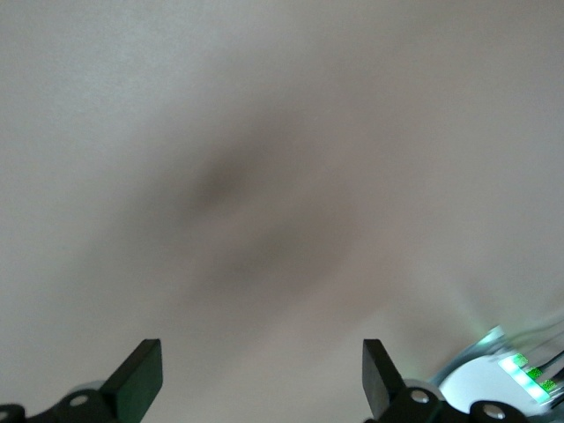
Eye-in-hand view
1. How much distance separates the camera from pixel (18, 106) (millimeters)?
Around 290 mm.
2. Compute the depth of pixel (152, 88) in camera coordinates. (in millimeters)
Around 313 mm.
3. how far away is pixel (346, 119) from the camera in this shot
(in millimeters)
Around 376 mm.
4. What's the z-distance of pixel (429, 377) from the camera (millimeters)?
Around 569 mm.
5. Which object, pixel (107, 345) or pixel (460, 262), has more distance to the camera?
Pixel (460, 262).
